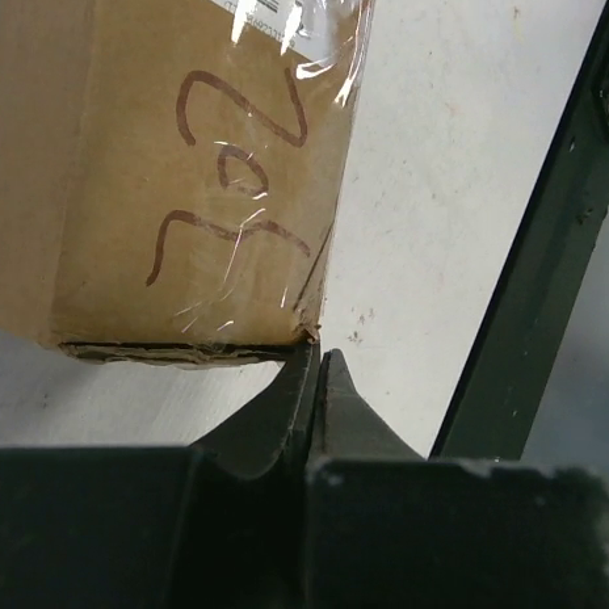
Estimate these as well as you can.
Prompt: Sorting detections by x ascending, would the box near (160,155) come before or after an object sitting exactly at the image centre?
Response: before

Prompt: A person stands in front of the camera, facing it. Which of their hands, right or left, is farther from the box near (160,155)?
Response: left

